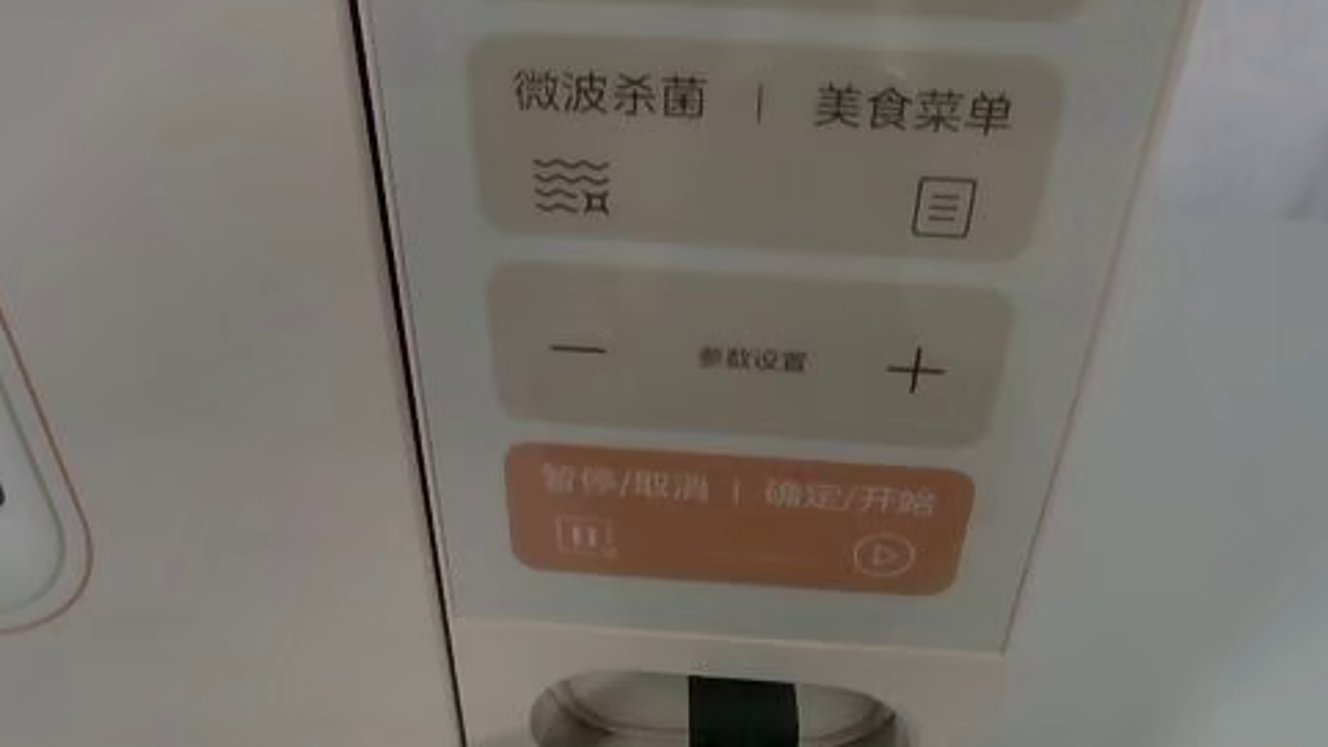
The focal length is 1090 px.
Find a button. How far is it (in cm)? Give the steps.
Pixel: (621, 348)
Endpoints: (494, 341), (997, 370)
Apparent size = sqrt((997 - 494)**2 + (370 - 341)**2) = 504 px
Actual size ~ 5.8 cm
Distance = focal length * actual size / apparent size = 1090 * 5.8 / 504 = 12.5 cm
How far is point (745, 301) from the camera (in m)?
0.121
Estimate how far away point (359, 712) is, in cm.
17.2
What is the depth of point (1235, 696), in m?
0.225
